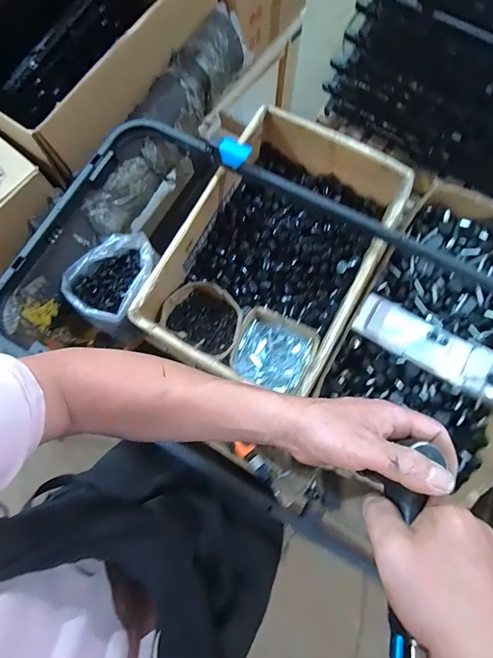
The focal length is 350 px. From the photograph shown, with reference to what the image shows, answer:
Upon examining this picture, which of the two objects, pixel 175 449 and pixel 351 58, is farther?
pixel 351 58

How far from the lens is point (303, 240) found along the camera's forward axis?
2.519 ft

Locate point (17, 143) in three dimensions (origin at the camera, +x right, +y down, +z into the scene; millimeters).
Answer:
(-438, -356, 650)

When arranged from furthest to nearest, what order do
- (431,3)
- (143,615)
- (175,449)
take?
1. (431,3)
2. (175,449)
3. (143,615)

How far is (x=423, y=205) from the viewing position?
73.0 centimetres

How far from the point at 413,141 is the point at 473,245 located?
96.2 centimetres

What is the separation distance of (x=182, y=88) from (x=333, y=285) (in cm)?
52.3

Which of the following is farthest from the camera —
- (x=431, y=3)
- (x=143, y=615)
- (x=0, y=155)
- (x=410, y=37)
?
(x=410, y=37)

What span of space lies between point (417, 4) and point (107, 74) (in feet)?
3.374

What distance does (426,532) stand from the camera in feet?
0.877

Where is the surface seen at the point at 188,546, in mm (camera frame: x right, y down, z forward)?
(-73, 273, 458)

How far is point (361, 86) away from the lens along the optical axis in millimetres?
1431

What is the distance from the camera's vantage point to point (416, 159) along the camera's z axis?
1466 mm

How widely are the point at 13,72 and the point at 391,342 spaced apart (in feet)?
3.347

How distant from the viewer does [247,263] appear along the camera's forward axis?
0.781m

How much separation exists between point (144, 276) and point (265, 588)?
625 millimetres

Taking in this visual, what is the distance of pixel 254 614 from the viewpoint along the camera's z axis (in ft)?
1.946

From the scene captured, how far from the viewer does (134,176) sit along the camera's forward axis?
0.677 metres

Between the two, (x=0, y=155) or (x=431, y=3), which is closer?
(x=0, y=155)

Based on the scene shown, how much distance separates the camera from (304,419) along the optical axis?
0.325m

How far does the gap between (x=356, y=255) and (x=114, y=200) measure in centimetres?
51.5

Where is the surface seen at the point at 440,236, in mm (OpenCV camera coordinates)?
(411, -198, 739)

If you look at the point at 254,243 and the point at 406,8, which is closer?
the point at 254,243
